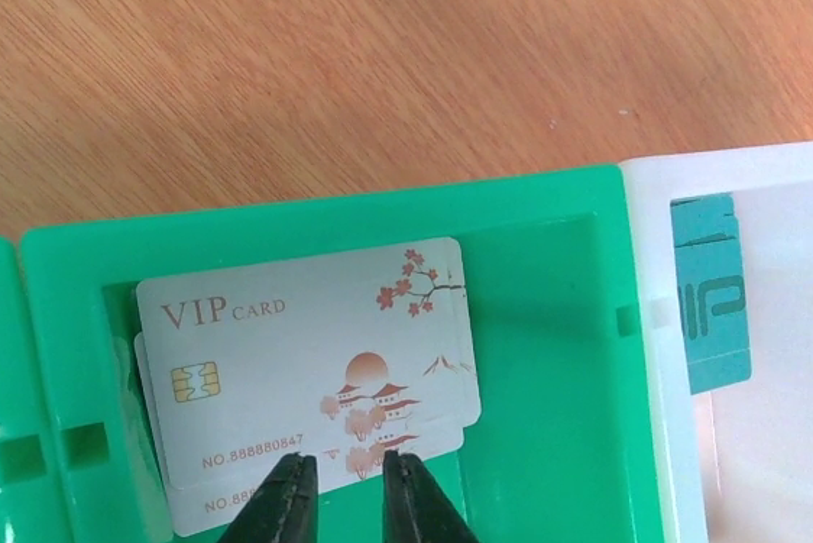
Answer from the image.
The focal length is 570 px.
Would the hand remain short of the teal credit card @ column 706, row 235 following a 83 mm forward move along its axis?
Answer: yes
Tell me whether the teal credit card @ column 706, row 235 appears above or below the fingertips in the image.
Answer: above
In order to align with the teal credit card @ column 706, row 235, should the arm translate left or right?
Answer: right
